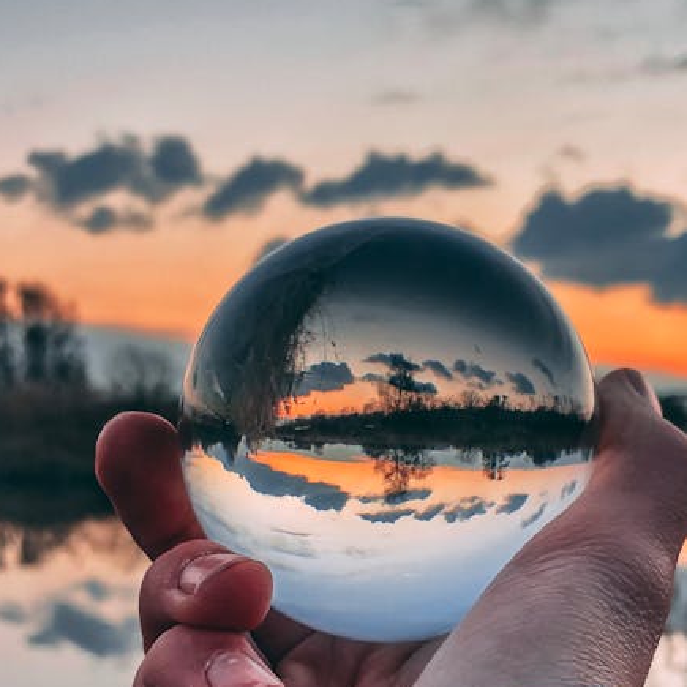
Where along the depth axis is the glass sphere located at (386, 424), counting from the camera? (Unit: m) Roughly is fine. Reply in plain English.

From the viewpoint of this photo, the glass sphere located at (386, 424) is 0.31 m away.

How about the glass sphere located at (386, 424), does it exceed 0.052 m across?

Yes.

